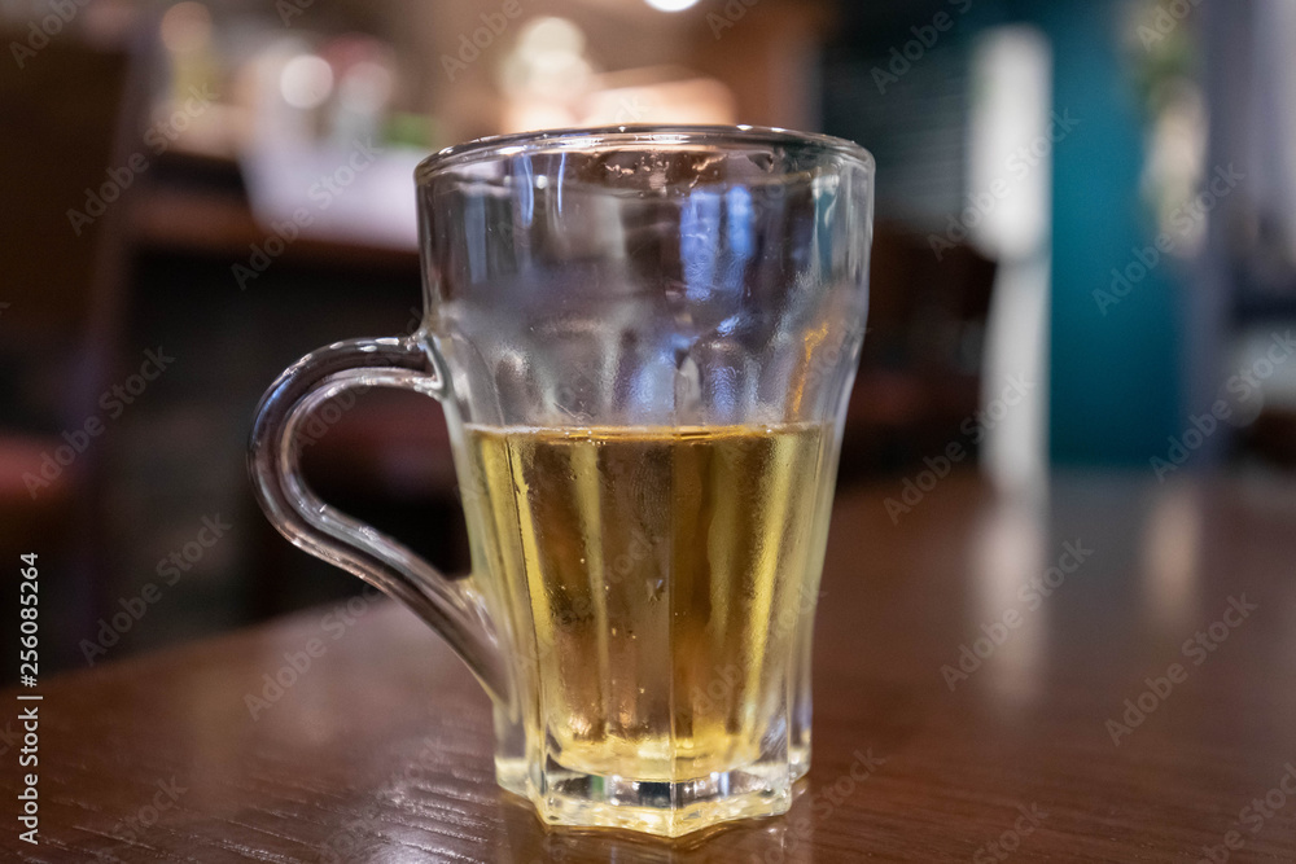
[request] So how far away from us is the amber liquid near [651, 586] in this picture?
[A] 13.8 centimeters
[B] 29.0 centimeters
[reply] [B]
[request] Work out how far the glass handle near [344, 529] is from the camera's viewpoint.
[A] 57.0 centimeters
[B] 30.6 centimeters
[reply] [B]
[request] What distance is pixel [546, 446] from the camera at?
[A] 29.0 centimeters
[B] 87.8 centimeters
[C] 50.5 centimeters
[reply] [A]
[request] Tell me the distance from the viewpoint to the glass rim near [631, 139].
[A] 60.3 centimeters
[B] 283.9 centimeters
[C] 27.8 centimeters
[D] 130.8 centimeters
[reply] [C]
[request] Quick check: how far is the glass handle near [344, 529] from the glass rim near [631, 139]?
[A] 8.7 centimeters
[B] 5.8 centimeters
[reply] [A]
[request] how far away is the glass mug near [624, 454] from the glass base near [648, 798]
[A] 5.7 centimeters
[B] 9.9 centimeters
[reply] [A]
[request] Pixel [822, 261] — depth?
[A] 29.6 centimeters
[B] 50.2 centimeters
[reply] [A]
[request] Say the depth of the glass mug near [624, 454].
[A] 15.5 centimeters
[B] 8.3 centimeters
[C] 28.6 centimeters
[D] 4.5 centimeters
[reply] [C]
